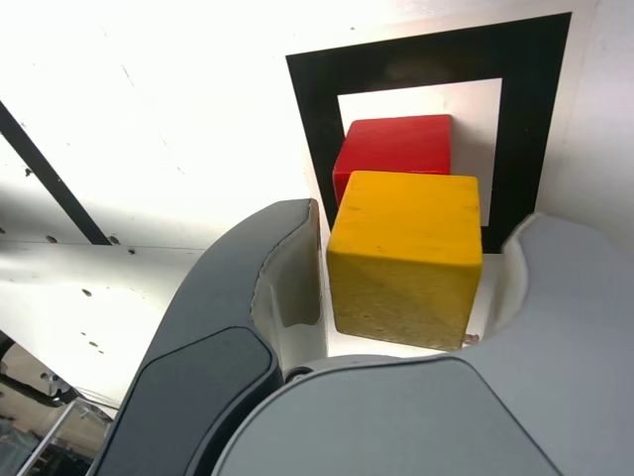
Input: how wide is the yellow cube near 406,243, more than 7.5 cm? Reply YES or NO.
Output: NO
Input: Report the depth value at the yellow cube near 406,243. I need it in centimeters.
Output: approximately 10.0 cm
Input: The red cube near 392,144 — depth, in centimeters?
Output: approximately 14.4 cm
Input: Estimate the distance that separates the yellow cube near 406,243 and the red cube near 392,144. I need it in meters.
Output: approximately 0.058 m
